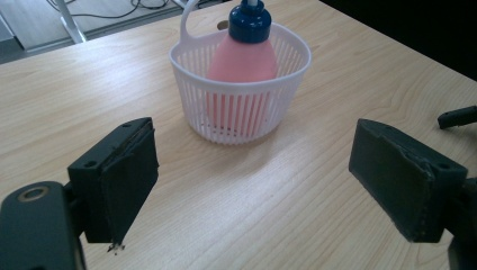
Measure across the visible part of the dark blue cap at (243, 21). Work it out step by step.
True size ≈ 3.7 cm
Endpoints: (228, 21), (271, 21)
Size in the image = 271 - 228 = 43 px
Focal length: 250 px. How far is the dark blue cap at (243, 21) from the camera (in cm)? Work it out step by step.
Distance = focal length × true size / size in the image = 250 × 3.7 / 43 = 21.5 cm
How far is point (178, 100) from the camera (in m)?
0.323
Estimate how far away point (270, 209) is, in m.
0.242
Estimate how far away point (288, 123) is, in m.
0.315
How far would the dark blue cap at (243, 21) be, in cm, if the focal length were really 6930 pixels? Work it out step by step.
Distance = focal length × true size / size in the image = 6930 × 3.7 / 43 = 596.3 cm
